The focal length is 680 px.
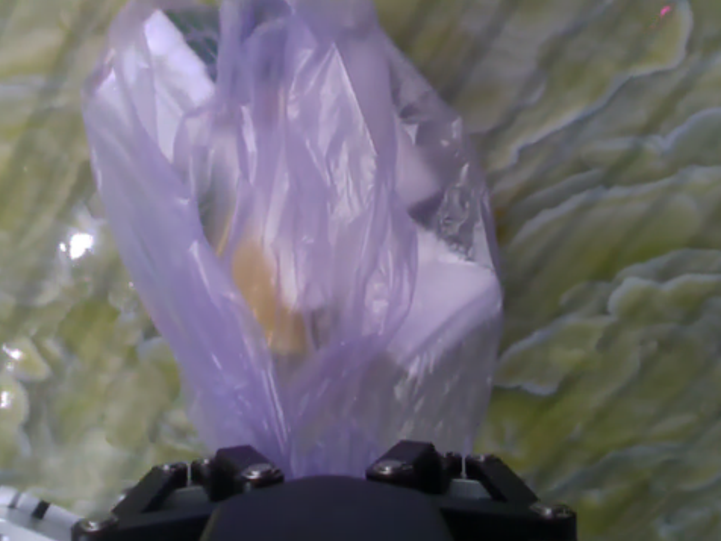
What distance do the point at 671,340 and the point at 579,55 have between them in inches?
8.69

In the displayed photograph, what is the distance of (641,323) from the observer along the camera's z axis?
0.495 m

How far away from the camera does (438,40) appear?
0.401 m

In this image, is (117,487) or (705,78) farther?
(117,487)

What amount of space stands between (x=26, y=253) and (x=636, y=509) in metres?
0.506

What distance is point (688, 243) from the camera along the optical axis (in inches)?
18.51

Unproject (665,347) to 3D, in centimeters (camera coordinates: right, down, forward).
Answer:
(22.0, 5.6, 50.5)

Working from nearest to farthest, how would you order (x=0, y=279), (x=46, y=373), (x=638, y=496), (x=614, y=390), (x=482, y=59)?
(x=482, y=59), (x=0, y=279), (x=46, y=373), (x=614, y=390), (x=638, y=496)

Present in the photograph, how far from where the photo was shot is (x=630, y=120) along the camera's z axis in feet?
1.412

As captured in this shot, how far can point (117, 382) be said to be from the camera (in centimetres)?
48.5

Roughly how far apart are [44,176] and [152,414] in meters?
0.187

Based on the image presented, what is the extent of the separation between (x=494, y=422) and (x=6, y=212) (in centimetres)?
37.0

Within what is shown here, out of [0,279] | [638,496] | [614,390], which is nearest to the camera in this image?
[0,279]

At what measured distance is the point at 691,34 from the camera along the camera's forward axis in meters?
0.411

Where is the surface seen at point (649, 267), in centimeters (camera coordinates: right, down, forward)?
(19.7, -0.2, 47.6)

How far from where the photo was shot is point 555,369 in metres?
0.506

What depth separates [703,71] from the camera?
16.56 inches

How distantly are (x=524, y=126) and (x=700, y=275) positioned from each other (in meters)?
0.170

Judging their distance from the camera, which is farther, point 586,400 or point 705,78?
point 586,400

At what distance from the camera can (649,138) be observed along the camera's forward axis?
0.436 meters

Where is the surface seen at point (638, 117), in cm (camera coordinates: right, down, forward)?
(17.1, -9.5, 43.0)

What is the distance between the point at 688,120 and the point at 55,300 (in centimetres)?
42.4
